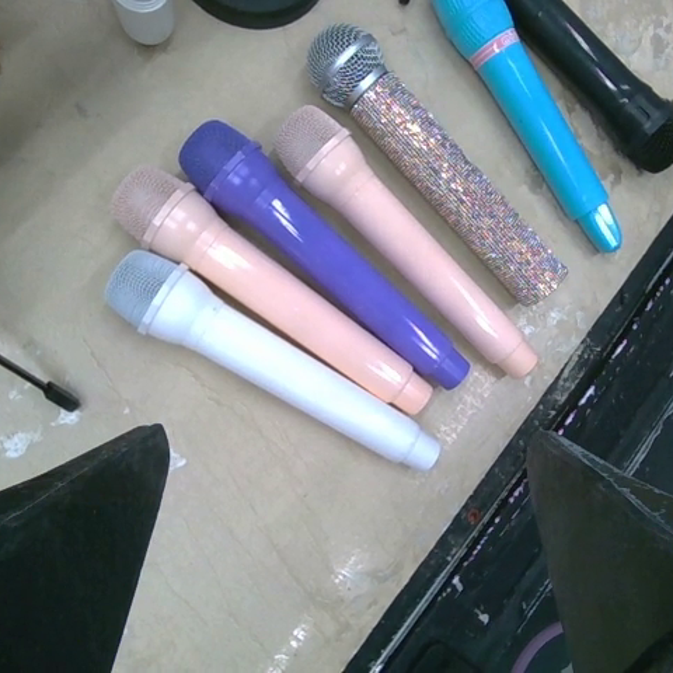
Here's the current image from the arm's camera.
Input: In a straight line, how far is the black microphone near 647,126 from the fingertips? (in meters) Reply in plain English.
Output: I'd put it at 0.396 m.
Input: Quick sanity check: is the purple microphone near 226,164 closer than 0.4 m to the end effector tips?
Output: Yes
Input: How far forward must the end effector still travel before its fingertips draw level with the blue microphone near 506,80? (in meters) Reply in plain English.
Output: Roughly 0.341 m ahead of the tips.
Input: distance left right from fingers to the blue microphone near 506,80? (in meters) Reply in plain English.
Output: Maybe 0.099 m to the right.
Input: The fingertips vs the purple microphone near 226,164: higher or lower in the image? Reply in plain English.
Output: In the image, the fingertips appear lower than the purple microphone near 226,164.
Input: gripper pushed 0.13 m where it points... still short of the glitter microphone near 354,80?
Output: Yes
